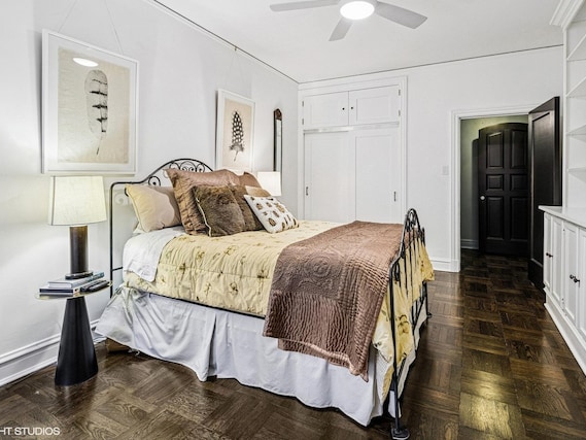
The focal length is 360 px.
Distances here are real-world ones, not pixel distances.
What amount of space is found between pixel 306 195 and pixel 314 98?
144 centimetres

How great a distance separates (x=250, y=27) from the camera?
3.52 metres

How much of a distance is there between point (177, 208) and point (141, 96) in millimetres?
980

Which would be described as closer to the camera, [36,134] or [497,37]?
[36,134]

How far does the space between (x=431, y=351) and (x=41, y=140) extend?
113 inches

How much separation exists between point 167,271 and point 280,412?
3.64 feet

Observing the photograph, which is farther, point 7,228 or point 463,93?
point 463,93

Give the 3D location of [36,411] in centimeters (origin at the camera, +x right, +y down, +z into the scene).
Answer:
(-130, 97, 189)

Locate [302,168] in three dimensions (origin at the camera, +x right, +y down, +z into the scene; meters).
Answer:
(0.15, -0.79, 5.56)

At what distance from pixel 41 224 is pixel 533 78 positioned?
5003 millimetres

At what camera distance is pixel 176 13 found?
3.23 m

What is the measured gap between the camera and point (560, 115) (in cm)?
347

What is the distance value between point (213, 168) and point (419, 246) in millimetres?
2163

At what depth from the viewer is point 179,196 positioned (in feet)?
9.02

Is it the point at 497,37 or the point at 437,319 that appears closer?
the point at 437,319

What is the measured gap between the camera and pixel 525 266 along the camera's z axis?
16.0 ft

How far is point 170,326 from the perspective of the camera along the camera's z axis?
7.83 ft

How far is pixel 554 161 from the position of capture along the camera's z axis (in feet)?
11.6

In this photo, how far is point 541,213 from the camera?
12.3 ft

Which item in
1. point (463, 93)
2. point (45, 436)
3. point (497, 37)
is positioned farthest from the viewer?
point (463, 93)

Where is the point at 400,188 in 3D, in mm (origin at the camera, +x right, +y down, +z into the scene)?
(1462, -435, 4903)

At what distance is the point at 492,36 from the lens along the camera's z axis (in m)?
3.73

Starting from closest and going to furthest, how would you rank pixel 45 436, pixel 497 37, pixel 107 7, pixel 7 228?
pixel 45 436
pixel 7 228
pixel 107 7
pixel 497 37
